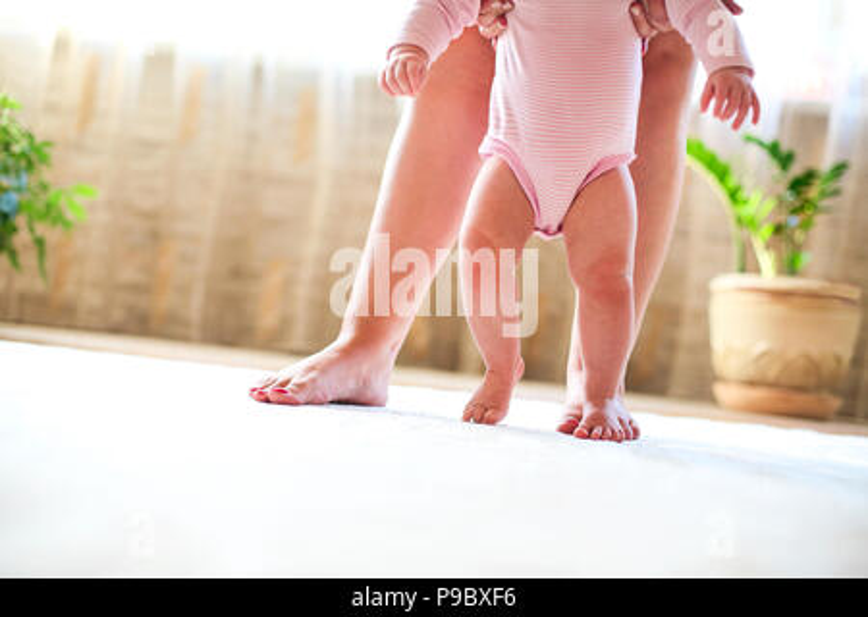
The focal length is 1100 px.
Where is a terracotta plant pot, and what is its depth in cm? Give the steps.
Location: (782, 344)
Endpoints: (712, 334), (851, 353)
Size in pixels = √((851 - 712)² + (353 - 334)²) = 140 px
Physical size ≈ 21.0 cm
Depth = focal length × physical size / size in pixels = 1100 × 21.0 / 140 = 165.0 cm
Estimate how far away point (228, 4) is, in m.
1.929
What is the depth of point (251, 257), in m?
1.943
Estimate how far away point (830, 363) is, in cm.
164.5
